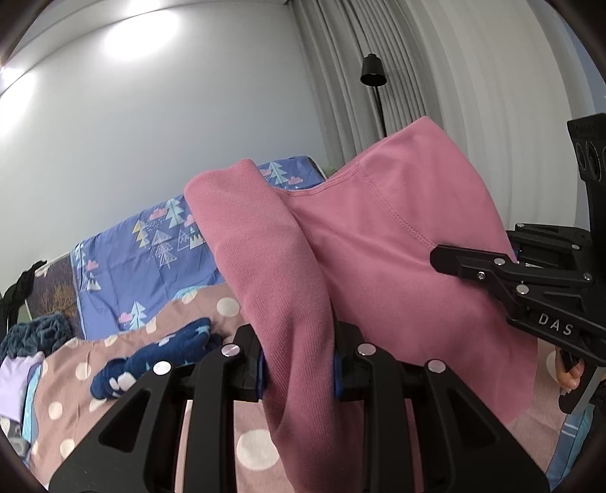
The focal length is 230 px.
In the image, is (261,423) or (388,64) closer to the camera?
(261,423)

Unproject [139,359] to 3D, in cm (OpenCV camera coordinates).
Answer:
(-35.8, 25.2, 38.4)

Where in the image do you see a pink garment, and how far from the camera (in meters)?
(378, 242), 0.145 meters

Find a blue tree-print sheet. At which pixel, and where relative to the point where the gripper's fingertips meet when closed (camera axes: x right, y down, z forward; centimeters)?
(128,273), offset (-79.5, 9.2, 73.4)

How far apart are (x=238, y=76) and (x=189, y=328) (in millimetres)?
1445

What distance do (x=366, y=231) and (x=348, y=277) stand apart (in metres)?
0.035

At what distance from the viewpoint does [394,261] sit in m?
0.139

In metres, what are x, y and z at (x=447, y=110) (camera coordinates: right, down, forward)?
(0.681, -0.627, 0.781)

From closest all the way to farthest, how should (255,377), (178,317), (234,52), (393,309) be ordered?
(255,377), (393,309), (178,317), (234,52)

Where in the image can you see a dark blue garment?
[159,357]

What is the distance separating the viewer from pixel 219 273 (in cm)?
99.9

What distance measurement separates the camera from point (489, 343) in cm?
10.6

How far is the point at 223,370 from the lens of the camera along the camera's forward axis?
0.215 feet

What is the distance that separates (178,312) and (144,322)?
0.294m

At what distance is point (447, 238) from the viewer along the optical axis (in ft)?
0.422

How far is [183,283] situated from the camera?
94.4 cm

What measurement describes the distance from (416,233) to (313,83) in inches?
67.60

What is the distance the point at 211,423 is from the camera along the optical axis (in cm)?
4.5

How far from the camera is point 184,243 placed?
99.1 cm

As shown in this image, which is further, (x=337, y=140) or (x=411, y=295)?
(x=337, y=140)
